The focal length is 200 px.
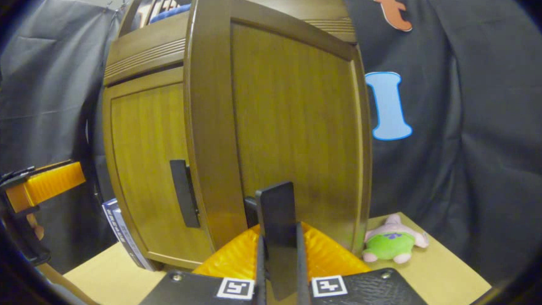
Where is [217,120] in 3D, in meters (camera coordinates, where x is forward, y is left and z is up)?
(0.159, 0.045, 0.030)

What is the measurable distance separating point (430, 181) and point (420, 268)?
0.531 m

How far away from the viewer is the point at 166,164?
0.340 metres

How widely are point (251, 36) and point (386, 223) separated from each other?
0.717 metres

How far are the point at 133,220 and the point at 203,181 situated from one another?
400 millimetres

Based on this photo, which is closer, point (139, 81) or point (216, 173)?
point (216, 173)

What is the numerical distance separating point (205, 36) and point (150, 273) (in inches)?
27.50

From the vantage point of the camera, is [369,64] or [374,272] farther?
[369,64]

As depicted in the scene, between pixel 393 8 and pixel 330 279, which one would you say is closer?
pixel 330 279

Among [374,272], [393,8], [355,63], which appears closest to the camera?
[374,272]

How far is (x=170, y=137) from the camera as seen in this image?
0.332m

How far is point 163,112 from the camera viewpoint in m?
0.326

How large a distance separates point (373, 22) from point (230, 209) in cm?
98.0

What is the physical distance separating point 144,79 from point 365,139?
0.444m

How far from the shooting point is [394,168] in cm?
69.9

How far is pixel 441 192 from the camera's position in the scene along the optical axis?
702 millimetres

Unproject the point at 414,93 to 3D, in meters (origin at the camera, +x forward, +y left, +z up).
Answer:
(0.642, -0.607, 0.277)

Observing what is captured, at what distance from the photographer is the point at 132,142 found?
0.340m

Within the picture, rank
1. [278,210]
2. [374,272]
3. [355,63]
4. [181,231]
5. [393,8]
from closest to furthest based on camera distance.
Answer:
[374,272] < [278,210] < [355,63] < [181,231] < [393,8]

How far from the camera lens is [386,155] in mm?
692

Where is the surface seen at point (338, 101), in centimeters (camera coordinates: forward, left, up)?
(26.6, -9.8, 8.3)

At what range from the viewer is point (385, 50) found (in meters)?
0.633

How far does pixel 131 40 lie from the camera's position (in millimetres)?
303
